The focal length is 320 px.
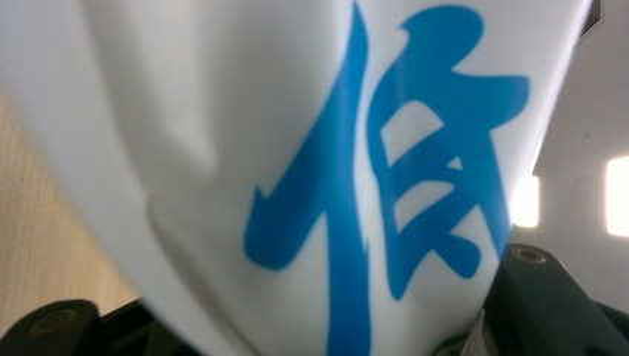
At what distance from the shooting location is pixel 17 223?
0.387 ft

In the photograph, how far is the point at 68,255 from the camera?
13.9 cm

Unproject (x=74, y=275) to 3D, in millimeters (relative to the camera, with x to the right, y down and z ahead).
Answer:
(-106, 43, 142)

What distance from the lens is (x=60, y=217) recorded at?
0.439 ft

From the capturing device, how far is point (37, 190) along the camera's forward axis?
0.408ft

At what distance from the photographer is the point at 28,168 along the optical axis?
12.0 cm

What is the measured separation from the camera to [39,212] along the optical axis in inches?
4.93

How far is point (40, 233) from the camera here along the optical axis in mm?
126

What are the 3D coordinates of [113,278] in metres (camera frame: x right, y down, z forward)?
(-0.102, 0.051, 0.164)

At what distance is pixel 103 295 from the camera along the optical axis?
15.7cm

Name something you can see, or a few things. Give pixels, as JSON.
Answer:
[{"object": "carton", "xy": [334, 184]}]
